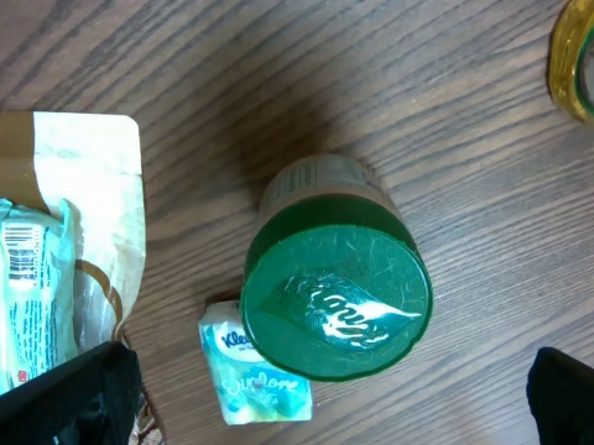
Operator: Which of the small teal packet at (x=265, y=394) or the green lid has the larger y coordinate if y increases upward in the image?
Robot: the green lid
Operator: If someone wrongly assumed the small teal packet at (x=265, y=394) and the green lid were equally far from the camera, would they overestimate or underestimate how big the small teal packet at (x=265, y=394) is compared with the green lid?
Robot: underestimate
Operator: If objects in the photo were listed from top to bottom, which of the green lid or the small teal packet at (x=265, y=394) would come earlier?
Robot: the green lid
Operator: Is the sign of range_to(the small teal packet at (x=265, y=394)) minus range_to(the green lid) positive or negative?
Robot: positive
